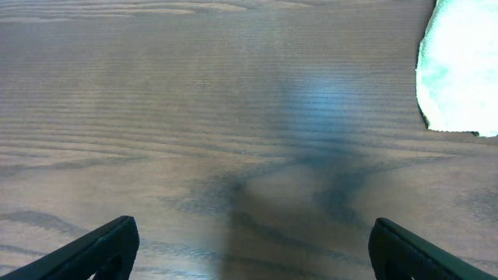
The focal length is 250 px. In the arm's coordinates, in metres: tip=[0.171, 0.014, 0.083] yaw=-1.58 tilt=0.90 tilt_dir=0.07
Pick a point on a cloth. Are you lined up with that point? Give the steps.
Cloth: at (457, 67)
Going straight down, the gripper lands at: (261, 244)
Error right in the image ≈ 0.172 m
Error up in the image ≈ 0.142 m
Image right, in the arm's axes = (cos(yaw), sin(yaw)) = (cos(-1.58), sin(-1.58)) = (-0.009, -1.000)
Image up, in the arm's axes = (-sin(yaw), cos(yaw)) = (1.000, -0.009)
Move = error right · image right + error up · image up = 0.172 · (-0.009, -1.000) + 0.142 · (1.000, -0.009) = (0.140, -0.173) m
New position = tip + move = (0.171, 0.014) + (0.140, -0.173) = (0.311, -0.159) m
Length of the move = √(0.140² + (-0.173)²) = 0.223 m
Lined up (within 0.02 m)? 0.223 ≥ 0.02, so no
